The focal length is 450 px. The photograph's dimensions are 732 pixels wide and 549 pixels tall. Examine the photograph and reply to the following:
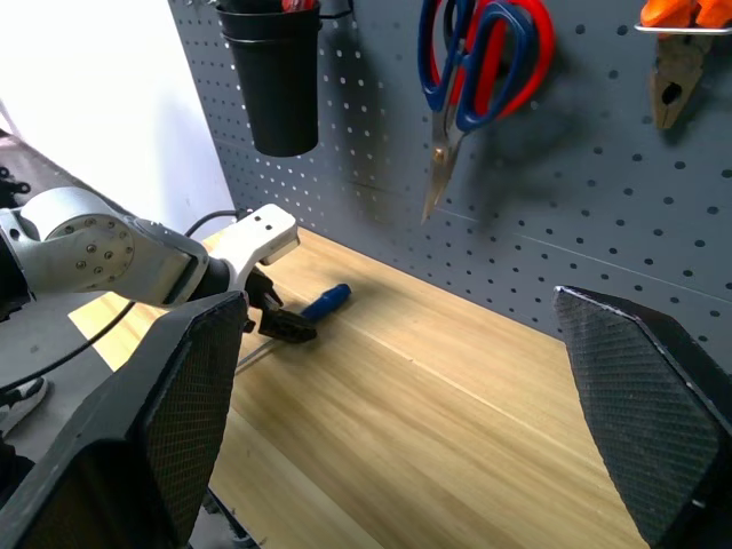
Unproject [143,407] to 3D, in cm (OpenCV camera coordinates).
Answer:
(-2.9, 1.8, 6.1)

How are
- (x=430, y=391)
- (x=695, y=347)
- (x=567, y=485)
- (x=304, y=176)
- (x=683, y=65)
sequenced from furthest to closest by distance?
(x=304, y=176)
(x=430, y=391)
(x=567, y=485)
(x=683, y=65)
(x=695, y=347)

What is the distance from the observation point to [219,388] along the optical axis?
0.271 ft

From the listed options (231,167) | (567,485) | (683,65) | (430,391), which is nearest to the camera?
(683,65)

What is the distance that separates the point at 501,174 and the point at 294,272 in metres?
0.27

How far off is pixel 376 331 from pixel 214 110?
1.413 feet

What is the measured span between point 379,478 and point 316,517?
0.170 ft

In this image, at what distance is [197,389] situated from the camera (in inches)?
2.89

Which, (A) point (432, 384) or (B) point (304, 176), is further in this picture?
(B) point (304, 176)

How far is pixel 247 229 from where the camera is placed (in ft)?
1.36

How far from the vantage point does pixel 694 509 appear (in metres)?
0.06

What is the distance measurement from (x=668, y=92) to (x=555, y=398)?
23.0 cm

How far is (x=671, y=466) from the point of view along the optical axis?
6.5 cm

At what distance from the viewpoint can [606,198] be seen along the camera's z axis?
12.98 inches

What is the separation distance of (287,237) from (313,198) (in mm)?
199

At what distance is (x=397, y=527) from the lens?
0.984 ft

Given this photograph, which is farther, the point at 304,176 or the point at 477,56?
the point at 304,176

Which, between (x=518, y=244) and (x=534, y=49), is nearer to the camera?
(x=534, y=49)

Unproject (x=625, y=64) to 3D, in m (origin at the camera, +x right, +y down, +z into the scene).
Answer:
(0.163, -0.128, 0.271)

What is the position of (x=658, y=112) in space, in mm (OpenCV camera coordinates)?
(183, -99, 271)

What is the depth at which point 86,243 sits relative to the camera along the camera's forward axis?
27.8 cm

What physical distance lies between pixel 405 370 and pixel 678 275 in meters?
0.23

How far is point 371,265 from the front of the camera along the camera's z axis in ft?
1.74
